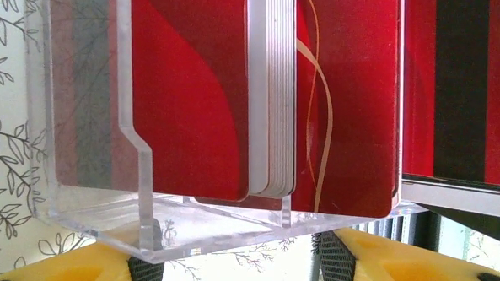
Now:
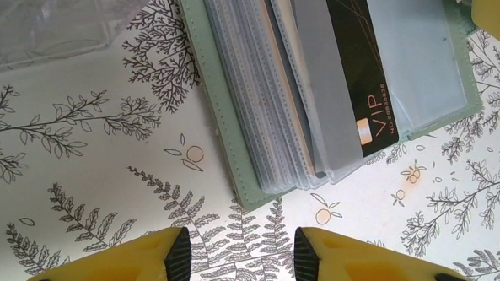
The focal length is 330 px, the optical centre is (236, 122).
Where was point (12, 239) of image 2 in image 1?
out of view
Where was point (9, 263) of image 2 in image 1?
out of view
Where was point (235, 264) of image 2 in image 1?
out of view
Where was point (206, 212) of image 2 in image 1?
out of view
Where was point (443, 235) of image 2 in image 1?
out of view
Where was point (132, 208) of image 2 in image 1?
out of view
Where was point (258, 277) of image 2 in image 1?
out of view
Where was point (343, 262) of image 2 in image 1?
on the gripper
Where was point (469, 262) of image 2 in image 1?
out of view
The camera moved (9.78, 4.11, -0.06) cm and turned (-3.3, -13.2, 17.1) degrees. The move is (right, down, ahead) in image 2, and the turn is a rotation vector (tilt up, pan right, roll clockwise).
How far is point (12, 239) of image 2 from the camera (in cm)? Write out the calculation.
In image 1: out of view, so can't triangulate
Depth ≈ 11.9 cm
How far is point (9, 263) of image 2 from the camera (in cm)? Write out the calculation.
In image 1: out of view, so can't triangulate
Depth ≈ 11.9 cm
